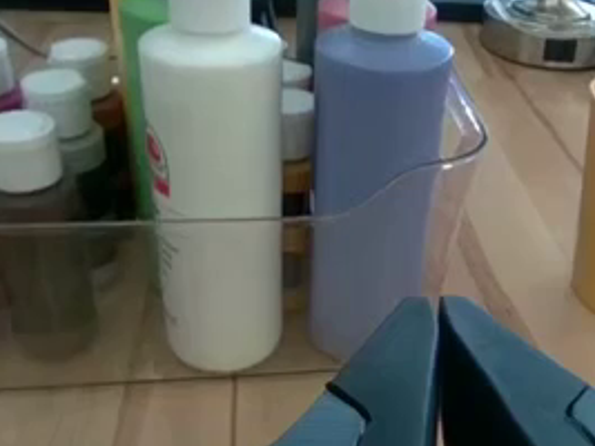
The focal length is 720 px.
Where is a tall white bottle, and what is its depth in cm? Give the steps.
Location: (210, 56)
Endpoints: (150, 160), (279, 160)
Apparent span = 279 - 150 = 129 px
Real span: about 4.5 cm
Depth = focal length * real span / apparent span = 720 * 4.5 / 129 = 25.1 cm
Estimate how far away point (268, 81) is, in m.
0.244
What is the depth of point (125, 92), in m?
0.306
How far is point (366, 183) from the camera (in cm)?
26.1
